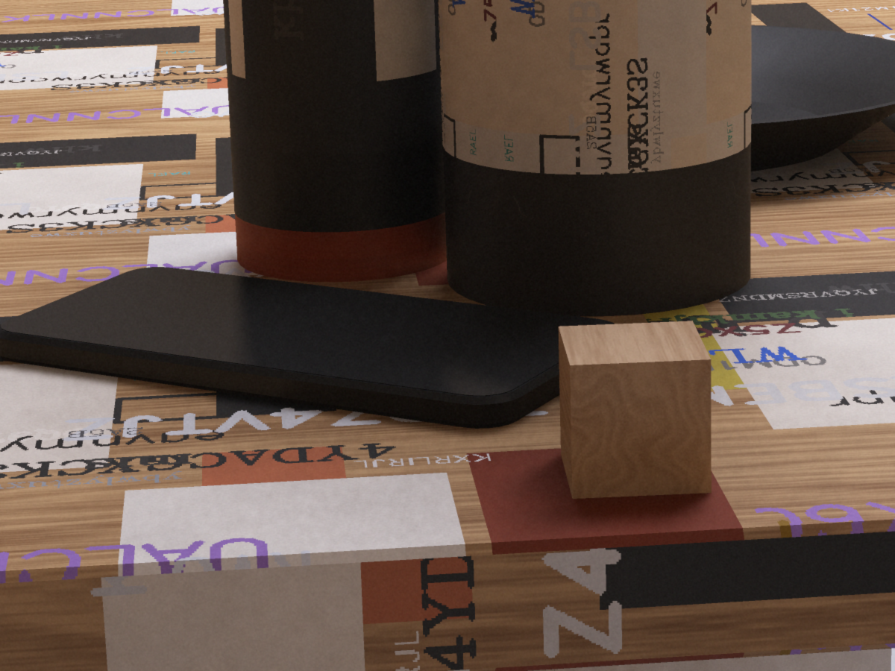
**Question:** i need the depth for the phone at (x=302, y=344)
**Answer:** 690 mm.

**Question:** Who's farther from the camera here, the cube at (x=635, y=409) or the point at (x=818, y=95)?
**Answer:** The point at (x=818, y=95).

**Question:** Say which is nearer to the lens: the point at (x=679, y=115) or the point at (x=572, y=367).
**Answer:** The point at (x=572, y=367).

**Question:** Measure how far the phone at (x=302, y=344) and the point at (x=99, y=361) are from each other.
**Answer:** 53 mm.

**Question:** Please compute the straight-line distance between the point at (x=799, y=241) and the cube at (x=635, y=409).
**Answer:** 233 mm.

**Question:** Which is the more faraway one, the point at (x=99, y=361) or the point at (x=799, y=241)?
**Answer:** The point at (x=799, y=241).

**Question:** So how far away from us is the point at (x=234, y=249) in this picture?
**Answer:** 821 mm.

